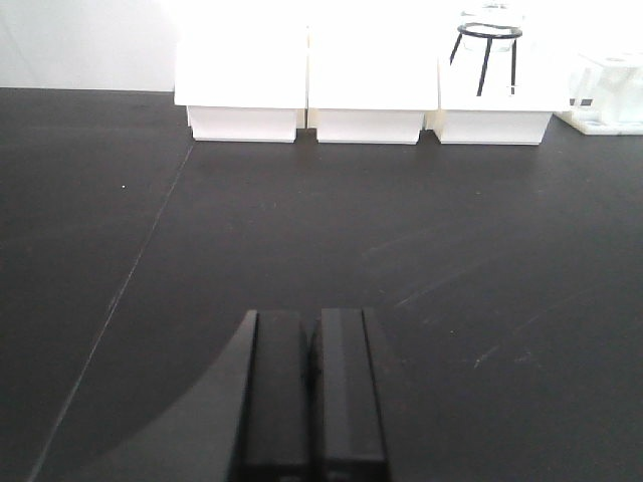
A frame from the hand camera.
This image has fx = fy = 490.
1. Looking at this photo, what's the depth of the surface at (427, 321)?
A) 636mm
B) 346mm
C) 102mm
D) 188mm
B
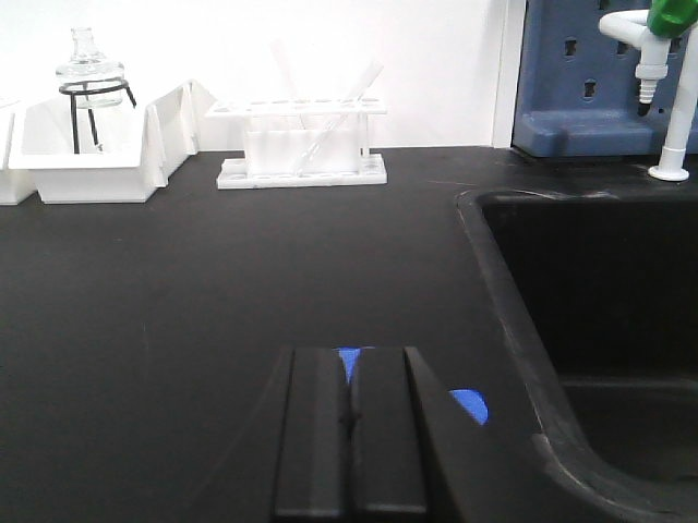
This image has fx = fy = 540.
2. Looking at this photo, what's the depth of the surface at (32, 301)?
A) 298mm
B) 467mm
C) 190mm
B
